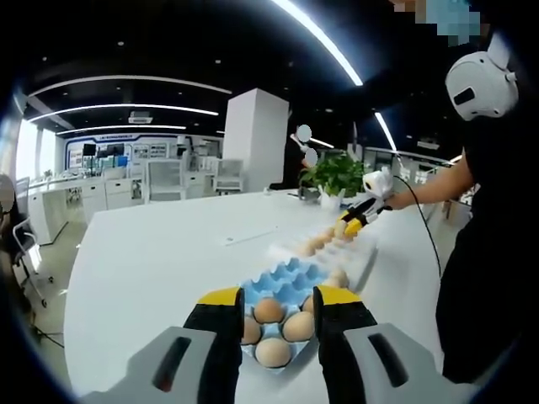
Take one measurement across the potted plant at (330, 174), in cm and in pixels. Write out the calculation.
Actual span ≈ 26.6 cm
Opposite edges: (321, 160), (347, 197)
Span in the image = √((347 − 321)² + (197 − 160)²) = 45 px
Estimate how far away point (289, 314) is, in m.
0.22
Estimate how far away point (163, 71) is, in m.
2.32
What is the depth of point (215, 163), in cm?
281.6
